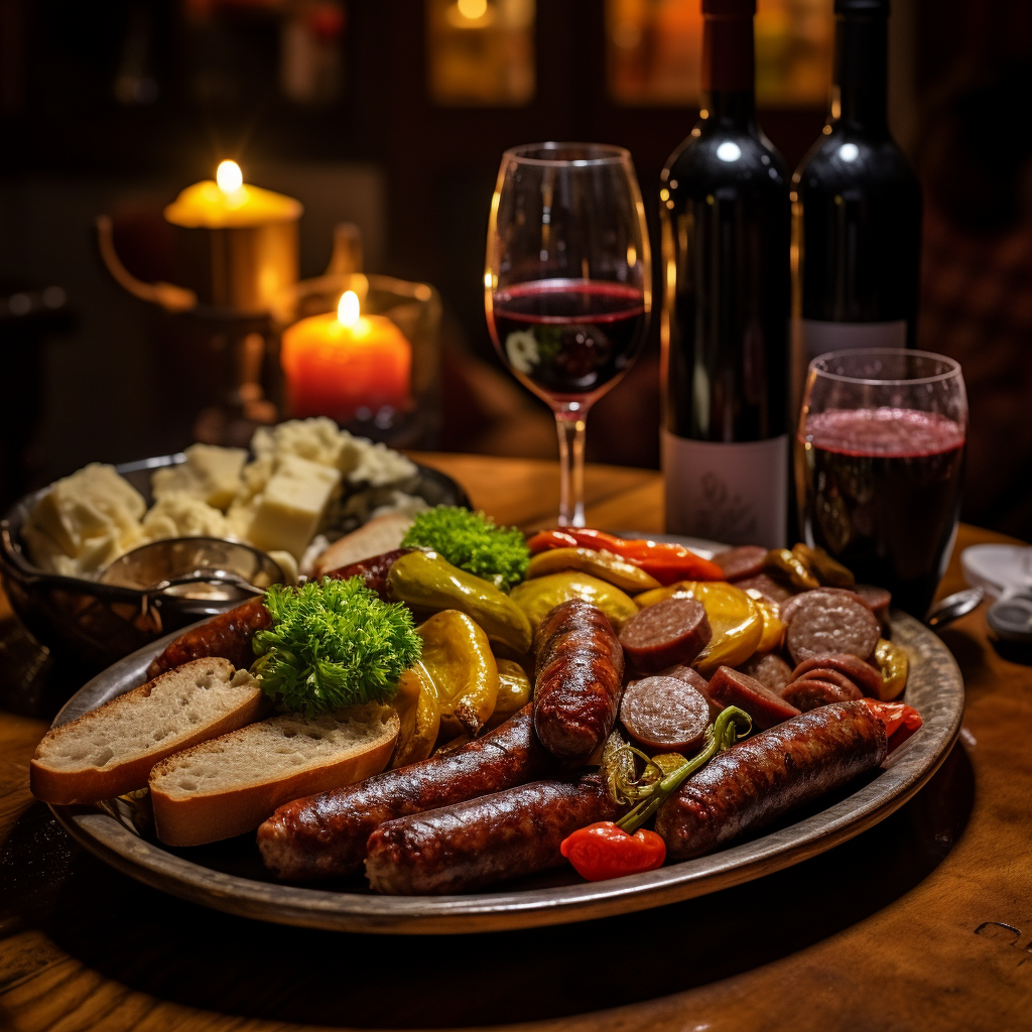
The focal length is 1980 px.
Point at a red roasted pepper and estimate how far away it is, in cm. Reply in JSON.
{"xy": [635, 553], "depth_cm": 104.9}
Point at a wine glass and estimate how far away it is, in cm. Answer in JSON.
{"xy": [567, 283], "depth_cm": 115.7}
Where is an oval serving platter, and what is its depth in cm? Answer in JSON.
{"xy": [540, 890], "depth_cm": 78.7}
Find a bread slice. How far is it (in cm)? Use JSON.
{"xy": [267, 771], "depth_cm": 84.6}
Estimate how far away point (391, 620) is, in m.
0.922
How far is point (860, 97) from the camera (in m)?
1.137
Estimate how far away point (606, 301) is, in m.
1.161
